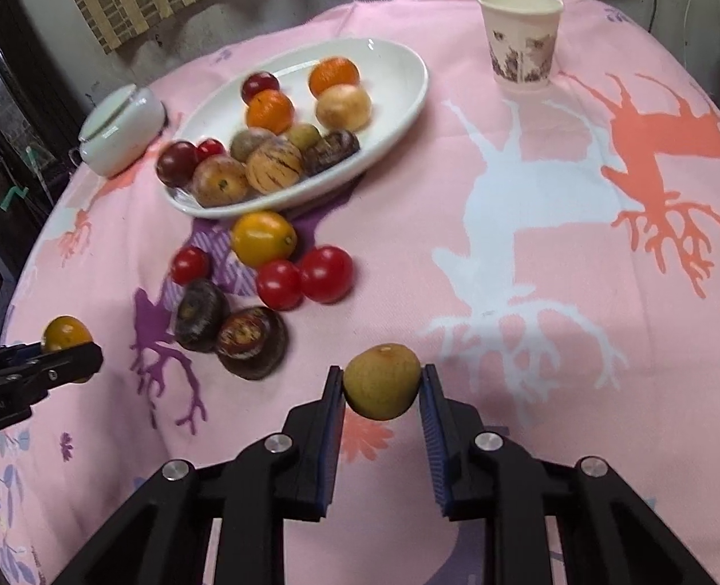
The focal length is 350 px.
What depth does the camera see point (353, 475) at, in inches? 6.2 in
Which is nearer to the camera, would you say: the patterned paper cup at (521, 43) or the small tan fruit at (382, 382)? the small tan fruit
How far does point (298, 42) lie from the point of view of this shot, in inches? 15.6 in
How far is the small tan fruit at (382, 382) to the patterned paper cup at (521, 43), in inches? 10.5 in
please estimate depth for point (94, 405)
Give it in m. 0.224 m
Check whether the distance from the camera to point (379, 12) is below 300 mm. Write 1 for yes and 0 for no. 0
